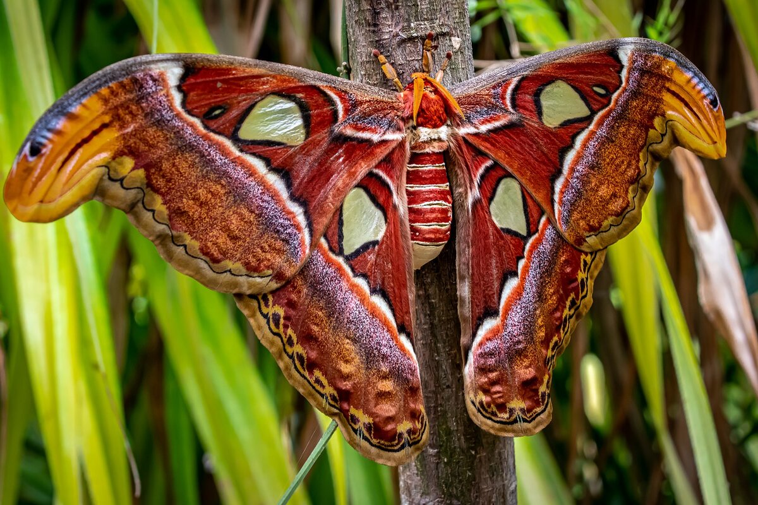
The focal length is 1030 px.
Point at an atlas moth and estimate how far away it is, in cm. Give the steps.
Pixel: (381, 205)
Endpoints: (4, 189), (721, 152)
Apparent size = √((721 − 4)² + (189 − 152)²) = 718 px
Physical size ≈ 22.5 cm
Depth = focal length × physical size ÷ apparent size = 1030 × 22.5 ÷ 718 = 32.3 cm
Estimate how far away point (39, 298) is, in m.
0.409
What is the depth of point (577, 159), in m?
0.339
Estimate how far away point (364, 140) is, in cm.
32.4
